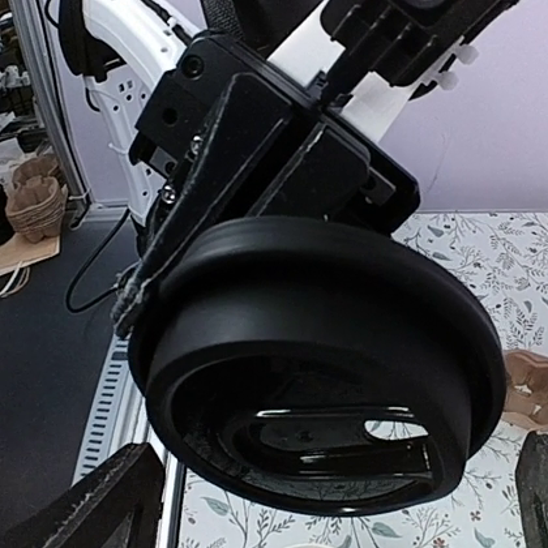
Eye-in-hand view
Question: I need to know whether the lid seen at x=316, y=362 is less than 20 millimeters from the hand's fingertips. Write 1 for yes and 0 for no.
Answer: 0

